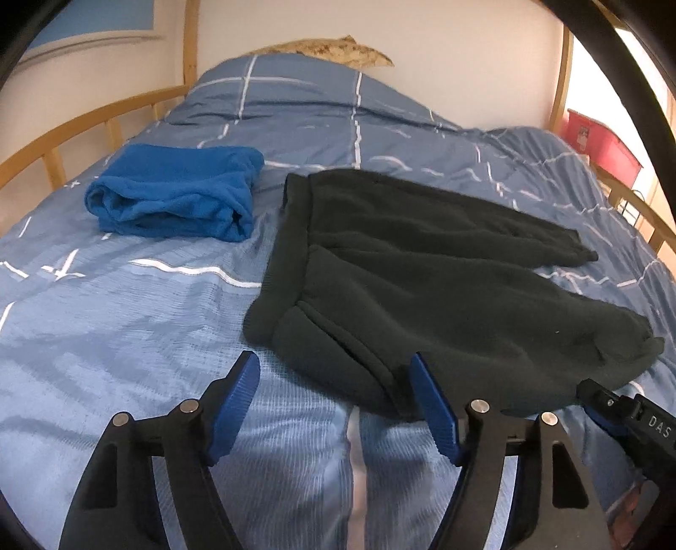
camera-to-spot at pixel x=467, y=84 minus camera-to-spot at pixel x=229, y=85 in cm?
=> 26.7 centimeters
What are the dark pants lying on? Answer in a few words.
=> a blue bedspread with white lines
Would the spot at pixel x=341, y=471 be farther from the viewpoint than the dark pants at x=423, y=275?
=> no
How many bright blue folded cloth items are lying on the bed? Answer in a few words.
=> just one
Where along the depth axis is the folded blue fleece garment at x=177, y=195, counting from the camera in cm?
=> 21.5 centimeters
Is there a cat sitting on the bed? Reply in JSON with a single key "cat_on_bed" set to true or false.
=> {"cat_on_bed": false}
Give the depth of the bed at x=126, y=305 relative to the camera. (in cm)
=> 15.7 centimeters
